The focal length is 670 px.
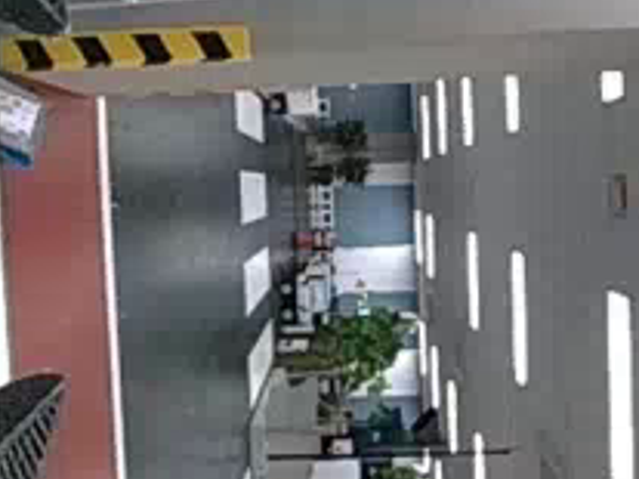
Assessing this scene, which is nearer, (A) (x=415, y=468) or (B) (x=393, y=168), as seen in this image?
(B) (x=393, y=168)

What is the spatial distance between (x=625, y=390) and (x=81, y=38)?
3.55 metres

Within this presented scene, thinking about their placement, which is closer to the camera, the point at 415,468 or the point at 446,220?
the point at 446,220

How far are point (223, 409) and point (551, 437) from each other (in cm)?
272.0

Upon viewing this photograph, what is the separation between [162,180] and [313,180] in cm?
629.7

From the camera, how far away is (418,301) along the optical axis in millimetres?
10233

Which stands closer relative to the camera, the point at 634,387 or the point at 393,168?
the point at 634,387

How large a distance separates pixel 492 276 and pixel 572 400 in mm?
2652

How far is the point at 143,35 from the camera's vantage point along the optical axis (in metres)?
2.03

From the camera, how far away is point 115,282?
3167 millimetres

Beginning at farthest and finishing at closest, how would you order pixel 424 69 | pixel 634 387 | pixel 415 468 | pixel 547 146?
1. pixel 415 468
2. pixel 547 146
3. pixel 634 387
4. pixel 424 69

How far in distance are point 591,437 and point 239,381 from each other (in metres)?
3.09

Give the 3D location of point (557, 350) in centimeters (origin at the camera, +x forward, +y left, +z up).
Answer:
(531.2, -188.5, -87.7)

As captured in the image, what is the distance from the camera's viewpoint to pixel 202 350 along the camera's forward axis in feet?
15.93

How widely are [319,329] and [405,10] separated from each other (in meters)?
7.65

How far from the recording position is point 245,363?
655.8 cm

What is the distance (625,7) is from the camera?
76.38 inches

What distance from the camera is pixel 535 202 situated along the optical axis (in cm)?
568.6

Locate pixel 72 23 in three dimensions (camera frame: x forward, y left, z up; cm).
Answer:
(202.0, 75.5, 66.3)

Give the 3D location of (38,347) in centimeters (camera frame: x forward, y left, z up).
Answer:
(237.8, 98.4, -37.7)

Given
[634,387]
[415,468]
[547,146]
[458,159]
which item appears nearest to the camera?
[634,387]

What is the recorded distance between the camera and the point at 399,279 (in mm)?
10157

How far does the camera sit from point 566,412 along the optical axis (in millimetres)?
5154
